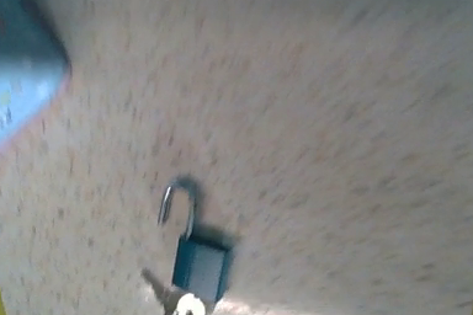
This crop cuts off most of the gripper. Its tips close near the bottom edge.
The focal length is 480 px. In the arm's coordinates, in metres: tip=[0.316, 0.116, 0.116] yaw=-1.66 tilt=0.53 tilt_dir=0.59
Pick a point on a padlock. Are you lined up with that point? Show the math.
Padlock: at (201, 263)
Going straight down, the gripper lands at: (330, 190)
Error right in the picture: about -0.056 m
Error up in the picture: about -0.036 m
Picture right, in the arm's axes = (cos(yaw), sin(yaw)) = (cos(-1.66), sin(-1.66)) = (-0.089, -0.996)
Picture up, in the arm's axes = (-sin(yaw), cos(yaw)) = (0.996, -0.089)
Move = error right * picture right + error up * picture up = -0.056 * (-0.089, -0.996) + (-0.036) * (0.996, -0.089) = (-0.031, 0.059) m
Goal = tip + move = (0.316, 0.116) + (-0.031, 0.059) = (0.285, 0.175) m
Distance to move = sqrt((-0.031)^2 + 0.059^2) = 0.067 m
Lined up (within 0.02 m)? 0.067 >= 0.02, so no
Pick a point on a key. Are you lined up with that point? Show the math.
Key: at (184, 309)
Going straight down, the gripper lands at: (330, 190)
Error right in the picture: about -0.070 m
Error up in the picture: about -0.062 m
Picture right, in the arm's axes = (cos(yaw), sin(yaw)) = (cos(-1.66), sin(-1.66)) = (-0.089, -0.996)
Picture up, in the arm's axes = (-sin(yaw), cos(yaw)) = (0.996, -0.089)
Move = error right * picture right + error up * picture up = -0.070 * (-0.089, -0.996) + (-0.062) * (0.996, -0.089) = (-0.056, 0.075) m
Goal = tip + move = (0.316, 0.116) + (-0.056, 0.075) = (0.260, 0.191) m
Distance to move = sqrt((-0.056)^2 + 0.075^2) = 0.094 m
Lined up (within 0.02 m)? 0.094 >= 0.02, so no
